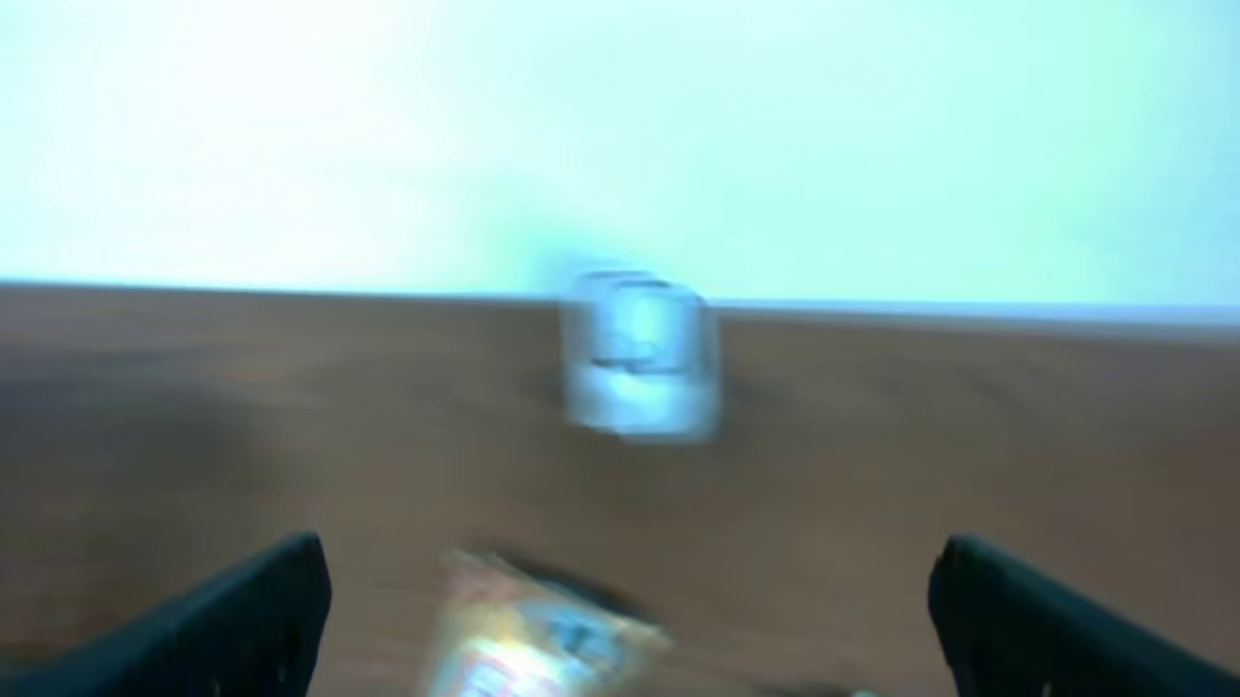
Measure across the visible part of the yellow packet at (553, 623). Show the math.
Real span ≈ 16.1 cm
Edges: (434, 623), (655, 623)
Apparent span = 655 - 434 = 221 px
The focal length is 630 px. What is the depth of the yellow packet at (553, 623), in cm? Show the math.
Distance from the camera = focal length × real span / apparent span = 630 × 16.1 / 221 = 45.9 cm
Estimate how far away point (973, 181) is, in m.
0.537
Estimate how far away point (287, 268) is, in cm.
59.3
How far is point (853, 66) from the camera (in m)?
0.449
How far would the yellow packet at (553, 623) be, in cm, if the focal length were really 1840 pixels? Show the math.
Distance from the camera = focal length × real span / apparent span = 1840 × 16.1 / 221 = 134.0 cm
